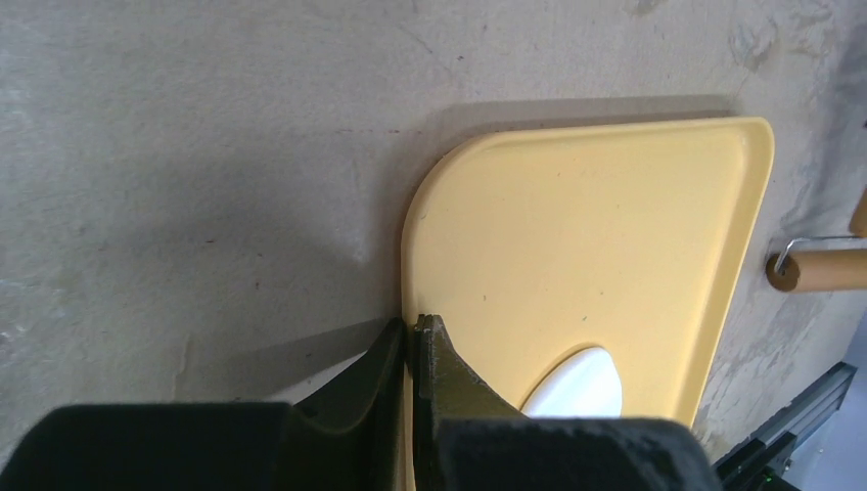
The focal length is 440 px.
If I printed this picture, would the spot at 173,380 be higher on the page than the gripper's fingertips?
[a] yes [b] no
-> [b] no
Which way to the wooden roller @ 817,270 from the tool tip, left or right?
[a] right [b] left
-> [a] right
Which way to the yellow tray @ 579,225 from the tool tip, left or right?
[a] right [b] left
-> [a] right
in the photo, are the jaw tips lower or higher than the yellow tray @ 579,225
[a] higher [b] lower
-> [b] lower
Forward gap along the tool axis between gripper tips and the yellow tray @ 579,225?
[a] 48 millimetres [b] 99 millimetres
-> [a] 48 millimetres
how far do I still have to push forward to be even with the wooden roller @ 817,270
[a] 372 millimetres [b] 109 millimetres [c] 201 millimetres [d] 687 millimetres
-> [b] 109 millimetres
